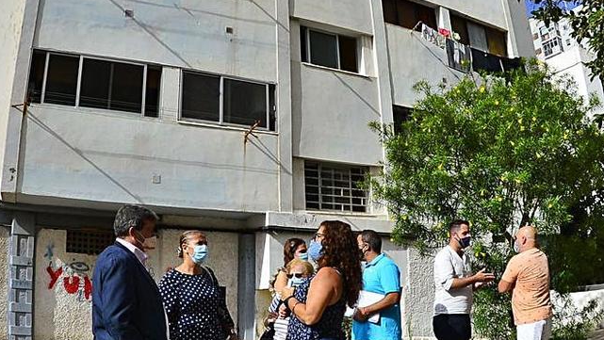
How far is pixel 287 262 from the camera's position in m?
5.41

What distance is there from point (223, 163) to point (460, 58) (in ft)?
27.5

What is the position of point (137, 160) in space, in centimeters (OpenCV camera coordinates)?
(-345, -19, 1264)

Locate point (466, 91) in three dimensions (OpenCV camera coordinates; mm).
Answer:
(2758, -1304, 10777)

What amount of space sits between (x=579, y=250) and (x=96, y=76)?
9.71 metres

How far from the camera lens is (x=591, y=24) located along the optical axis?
734 centimetres

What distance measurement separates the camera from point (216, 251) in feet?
45.8

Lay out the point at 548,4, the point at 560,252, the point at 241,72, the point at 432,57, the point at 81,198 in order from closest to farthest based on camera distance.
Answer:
the point at 548,4
the point at 560,252
the point at 81,198
the point at 241,72
the point at 432,57

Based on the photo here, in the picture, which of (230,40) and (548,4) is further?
(230,40)

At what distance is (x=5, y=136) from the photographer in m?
12.0

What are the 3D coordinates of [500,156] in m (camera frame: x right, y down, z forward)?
(2.93, -0.18, 9.45)

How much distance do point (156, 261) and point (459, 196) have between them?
696cm

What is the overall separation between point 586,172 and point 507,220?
5.44ft

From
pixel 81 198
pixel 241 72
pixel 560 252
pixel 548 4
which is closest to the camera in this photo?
pixel 548 4

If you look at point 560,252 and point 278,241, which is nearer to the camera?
point 560,252

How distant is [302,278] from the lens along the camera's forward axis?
16.0ft

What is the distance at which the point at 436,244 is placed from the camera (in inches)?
399

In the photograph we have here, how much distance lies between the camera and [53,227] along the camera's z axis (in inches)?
501

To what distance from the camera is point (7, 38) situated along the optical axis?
13142mm

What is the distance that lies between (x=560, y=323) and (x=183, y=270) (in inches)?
305

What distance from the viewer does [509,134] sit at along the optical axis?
9607 millimetres

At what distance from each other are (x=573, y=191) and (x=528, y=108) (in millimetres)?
1521

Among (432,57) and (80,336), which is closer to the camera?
(80,336)
